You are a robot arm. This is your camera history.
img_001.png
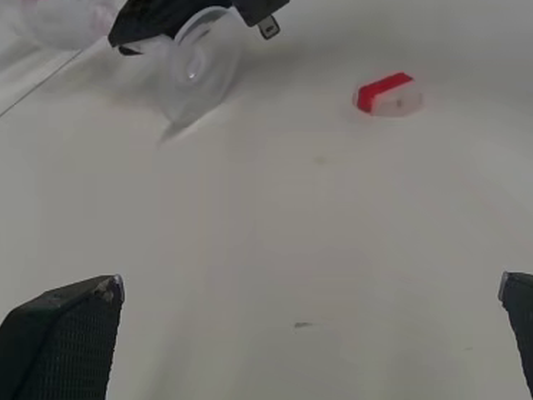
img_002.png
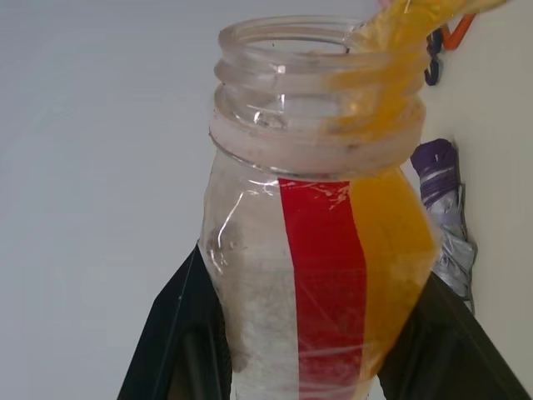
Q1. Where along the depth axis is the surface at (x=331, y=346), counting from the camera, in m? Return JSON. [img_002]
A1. {"estimate_m": 0.06}

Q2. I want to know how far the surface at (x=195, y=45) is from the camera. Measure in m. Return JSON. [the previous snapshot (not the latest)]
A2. {"estimate_m": 0.33}

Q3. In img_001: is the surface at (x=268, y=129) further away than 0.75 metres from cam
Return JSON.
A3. {"estimate": false}

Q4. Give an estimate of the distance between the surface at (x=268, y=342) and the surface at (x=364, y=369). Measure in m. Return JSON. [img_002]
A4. {"estimate_m": 0.02}

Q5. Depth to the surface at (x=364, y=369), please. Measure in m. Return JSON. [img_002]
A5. {"estimate_m": 0.07}

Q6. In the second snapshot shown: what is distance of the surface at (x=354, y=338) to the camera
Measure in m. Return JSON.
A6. {"estimate_m": 0.06}

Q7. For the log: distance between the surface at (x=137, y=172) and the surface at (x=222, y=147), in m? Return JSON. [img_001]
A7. {"estimate_m": 0.05}

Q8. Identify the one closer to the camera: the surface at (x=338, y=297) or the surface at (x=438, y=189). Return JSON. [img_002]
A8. {"estimate": "surface at (x=338, y=297)"}

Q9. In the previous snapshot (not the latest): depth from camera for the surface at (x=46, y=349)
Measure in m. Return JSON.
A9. {"estimate_m": 0.07}

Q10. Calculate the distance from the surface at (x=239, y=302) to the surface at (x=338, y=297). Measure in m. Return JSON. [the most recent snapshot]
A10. {"estimate_m": 0.02}

